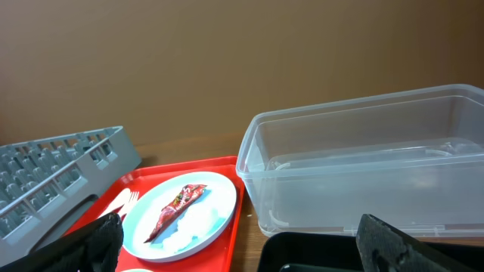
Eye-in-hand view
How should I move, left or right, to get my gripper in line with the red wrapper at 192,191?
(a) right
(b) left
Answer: b
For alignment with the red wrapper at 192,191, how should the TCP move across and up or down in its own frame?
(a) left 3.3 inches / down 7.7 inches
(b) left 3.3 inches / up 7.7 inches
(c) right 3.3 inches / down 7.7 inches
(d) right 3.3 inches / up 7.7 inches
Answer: a
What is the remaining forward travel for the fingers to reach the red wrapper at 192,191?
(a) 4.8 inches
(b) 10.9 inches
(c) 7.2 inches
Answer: b
